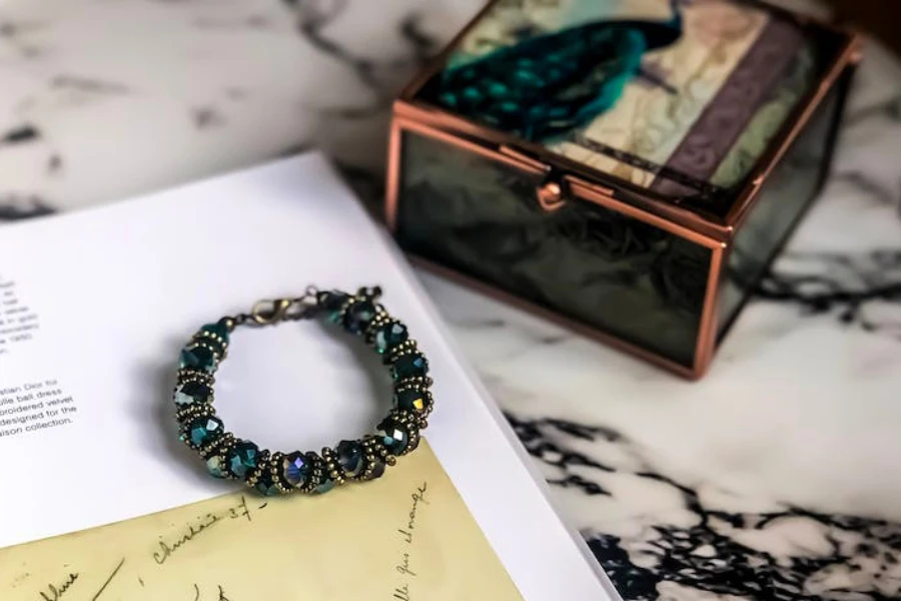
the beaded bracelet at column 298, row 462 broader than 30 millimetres Yes
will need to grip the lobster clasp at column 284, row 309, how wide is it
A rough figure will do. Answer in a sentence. To fit around the lobster clasp at column 284, row 309, the fingers should spread 6 millimetres.
